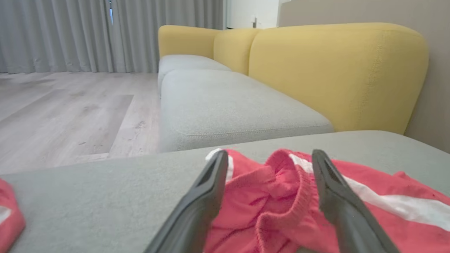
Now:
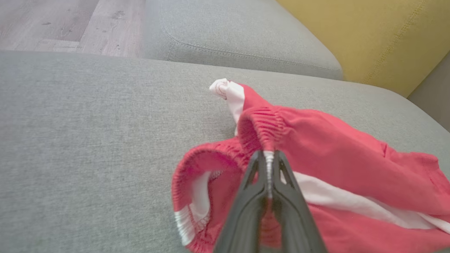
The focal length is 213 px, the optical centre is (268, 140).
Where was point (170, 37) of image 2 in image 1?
[177, 133]
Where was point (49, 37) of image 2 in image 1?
[84, 153]
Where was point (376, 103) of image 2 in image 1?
[362, 144]
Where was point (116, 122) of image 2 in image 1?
[129, 203]
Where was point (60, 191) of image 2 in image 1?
out of view
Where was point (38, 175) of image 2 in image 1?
[70, 250]
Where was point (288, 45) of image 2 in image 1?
[276, 116]
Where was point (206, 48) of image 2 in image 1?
[206, 134]
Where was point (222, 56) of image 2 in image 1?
[220, 138]
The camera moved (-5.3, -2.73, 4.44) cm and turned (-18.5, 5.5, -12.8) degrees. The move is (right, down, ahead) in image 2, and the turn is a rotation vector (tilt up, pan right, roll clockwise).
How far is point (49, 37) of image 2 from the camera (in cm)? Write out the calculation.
Same point in image 1: (84, 153)
Lens distortion: too large to triangulate
Estimated depth ≈ 81.5 cm
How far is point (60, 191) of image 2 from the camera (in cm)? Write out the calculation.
Same point in image 1: out of view, so can't triangulate
Estimated depth ≈ 13.6 cm
